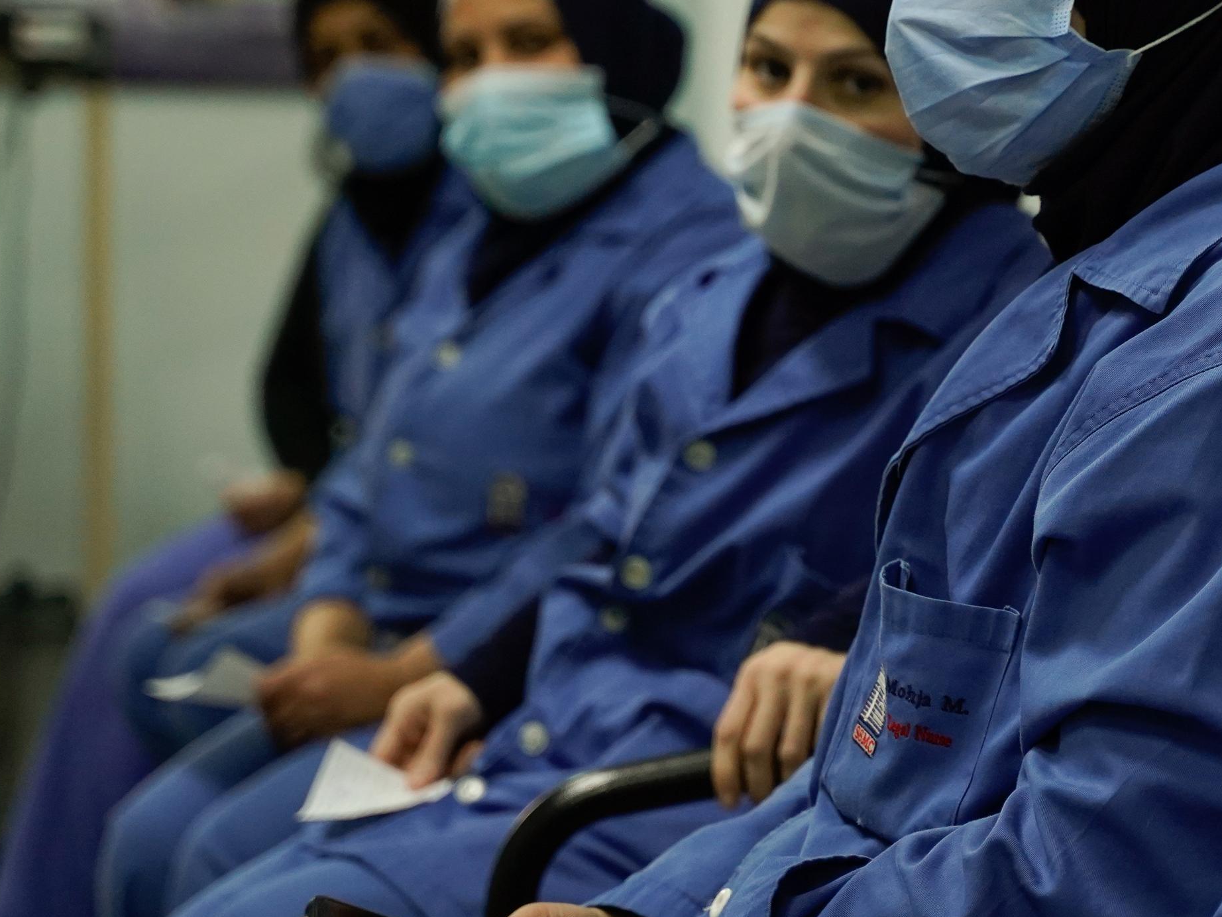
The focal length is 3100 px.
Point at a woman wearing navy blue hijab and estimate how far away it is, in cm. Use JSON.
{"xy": [452, 390], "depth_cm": 235.3}
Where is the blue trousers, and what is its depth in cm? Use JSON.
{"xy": [89, 754], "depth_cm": 274.8}
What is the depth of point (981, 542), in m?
1.58
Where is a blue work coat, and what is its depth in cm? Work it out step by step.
Position in the image: (702, 551)
Endpoints: (427, 912), (992, 205)
Span in pixels = sqrt((992 - 427)**2 + (912 - 205)**2) = 905 px
Physical span ~ 57.0 cm
Depth = focal length * physical span / span in pixels = 3100 * 57.0 / 905 = 195.2 cm
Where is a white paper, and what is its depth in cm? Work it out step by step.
Position in the image: (361, 788)
Endpoints: (313, 785), (450, 790)
Span in pixels = sqrt((450 - 313)**2 + (790 - 785)**2) = 137 px
Physical span ~ 8.9 cm
Depth = focal length * physical span / span in pixels = 3100 * 8.9 / 137 = 201.4 cm
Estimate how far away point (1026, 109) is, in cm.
162.4
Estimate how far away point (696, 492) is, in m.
1.96
